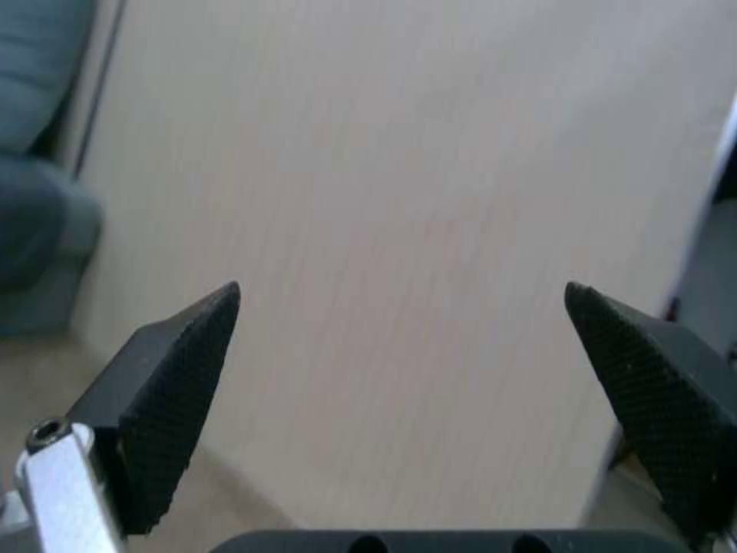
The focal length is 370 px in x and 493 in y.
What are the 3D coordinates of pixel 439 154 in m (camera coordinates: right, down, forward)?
(0.122, -0.159, 0.647)

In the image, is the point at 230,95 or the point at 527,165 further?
the point at 230,95

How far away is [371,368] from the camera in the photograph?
0.708 meters

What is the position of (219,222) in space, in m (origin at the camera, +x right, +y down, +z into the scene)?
(-0.328, -0.089, 0.813)

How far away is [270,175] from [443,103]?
0.357 meters

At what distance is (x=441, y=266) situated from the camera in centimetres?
65.6

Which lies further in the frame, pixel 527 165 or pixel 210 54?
pixel 210 54

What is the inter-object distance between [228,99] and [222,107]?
19 mm

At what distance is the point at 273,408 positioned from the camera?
789mm

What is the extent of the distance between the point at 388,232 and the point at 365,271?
7.2 cm

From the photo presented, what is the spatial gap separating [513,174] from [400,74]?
24.2 cm

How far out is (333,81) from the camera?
71.9 centimetres

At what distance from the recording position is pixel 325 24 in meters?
0.739

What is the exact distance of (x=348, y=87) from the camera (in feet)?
2.330

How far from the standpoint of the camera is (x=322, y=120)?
724mm

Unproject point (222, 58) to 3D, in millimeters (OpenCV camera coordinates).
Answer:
(-308, -343, 776)

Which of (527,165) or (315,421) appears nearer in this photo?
(527,165)

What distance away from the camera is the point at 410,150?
0.666 metres

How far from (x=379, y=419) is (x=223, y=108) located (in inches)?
22.30

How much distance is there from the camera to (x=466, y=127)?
62.9 centimetres

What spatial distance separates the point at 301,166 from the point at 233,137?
159 millimetres
